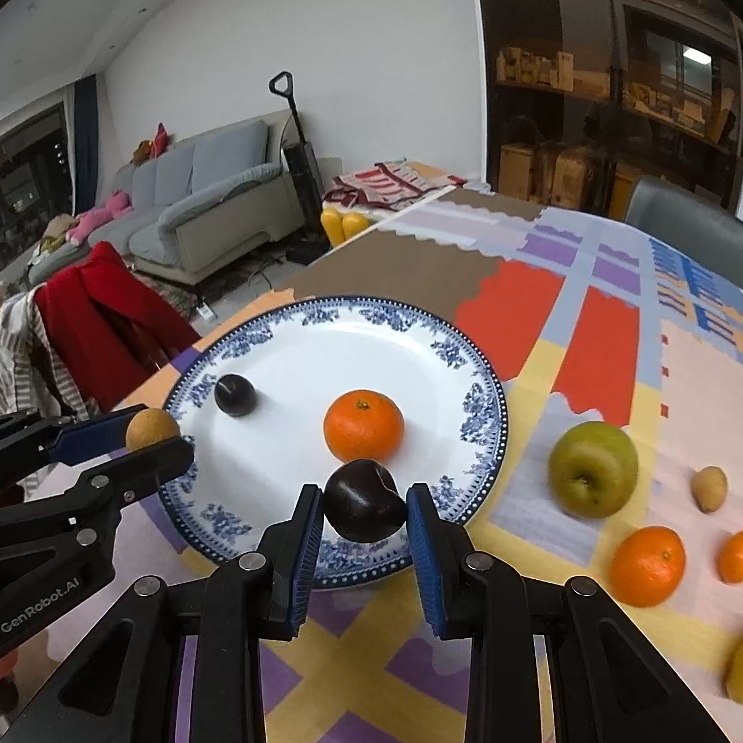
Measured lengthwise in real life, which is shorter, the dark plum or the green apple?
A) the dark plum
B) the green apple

A

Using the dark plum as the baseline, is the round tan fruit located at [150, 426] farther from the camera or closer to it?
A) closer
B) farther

A

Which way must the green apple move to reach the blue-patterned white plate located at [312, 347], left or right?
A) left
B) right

A

